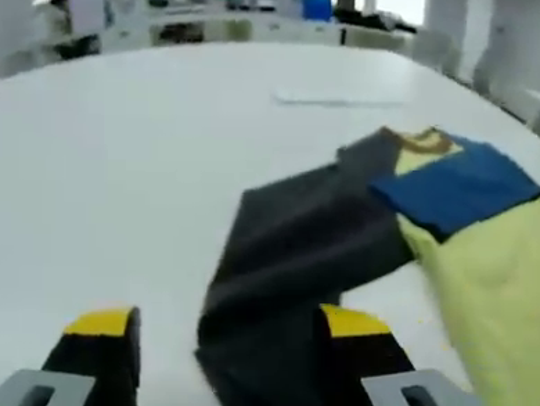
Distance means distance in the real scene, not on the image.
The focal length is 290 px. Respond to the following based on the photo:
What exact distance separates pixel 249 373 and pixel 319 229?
4.76 inches

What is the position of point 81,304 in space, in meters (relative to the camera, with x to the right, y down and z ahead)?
(-0.117, 0.067, 0.151)

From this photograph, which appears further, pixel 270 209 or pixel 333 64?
pixel 333 64

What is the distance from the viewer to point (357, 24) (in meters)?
2.327

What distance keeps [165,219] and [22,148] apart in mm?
273

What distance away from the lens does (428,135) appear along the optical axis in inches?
15.36

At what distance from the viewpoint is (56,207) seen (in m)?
0.216

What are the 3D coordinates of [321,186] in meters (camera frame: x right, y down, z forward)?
(0.048, -0.015, 0.267)

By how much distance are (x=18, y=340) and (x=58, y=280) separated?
0.181 feet

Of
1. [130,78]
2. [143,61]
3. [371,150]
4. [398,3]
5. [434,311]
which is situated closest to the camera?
[434,311]

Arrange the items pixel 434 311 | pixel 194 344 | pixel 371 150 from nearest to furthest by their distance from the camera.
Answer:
pixel 194 344
pixel 434 311
pixel 371 150

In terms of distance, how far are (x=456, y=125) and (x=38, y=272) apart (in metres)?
0.631

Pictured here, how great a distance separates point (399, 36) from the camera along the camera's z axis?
232.8 cm

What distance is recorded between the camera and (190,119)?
372mm

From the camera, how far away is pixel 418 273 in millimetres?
197

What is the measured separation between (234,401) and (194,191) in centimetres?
17.7

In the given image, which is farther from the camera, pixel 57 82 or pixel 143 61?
pixel 143 61

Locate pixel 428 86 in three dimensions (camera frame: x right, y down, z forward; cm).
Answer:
(44.5, -30.2, 67.5)

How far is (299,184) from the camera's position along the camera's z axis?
269 millimetres

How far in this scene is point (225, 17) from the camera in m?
2.031

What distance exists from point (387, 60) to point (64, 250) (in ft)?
3.470

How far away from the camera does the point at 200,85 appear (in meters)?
0.496
